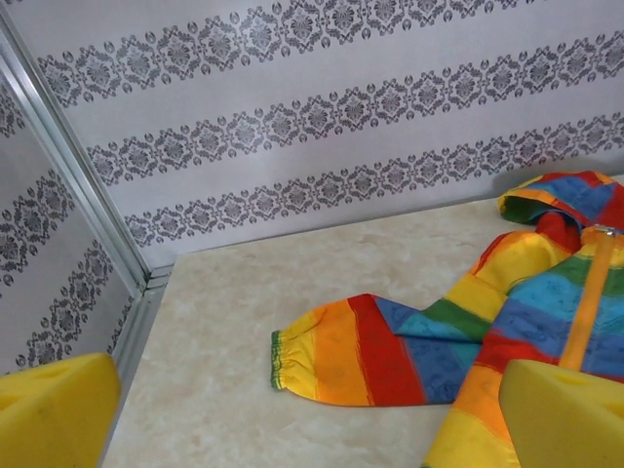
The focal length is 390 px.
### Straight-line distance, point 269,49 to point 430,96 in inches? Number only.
10.3

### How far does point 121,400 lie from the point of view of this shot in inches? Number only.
20.4

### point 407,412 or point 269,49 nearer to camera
point 407,412

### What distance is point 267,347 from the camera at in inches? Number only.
20.4

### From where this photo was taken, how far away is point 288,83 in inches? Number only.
22.9

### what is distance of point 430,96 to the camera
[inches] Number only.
24.0

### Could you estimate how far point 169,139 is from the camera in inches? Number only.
24.1

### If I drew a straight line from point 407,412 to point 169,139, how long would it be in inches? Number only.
20.4

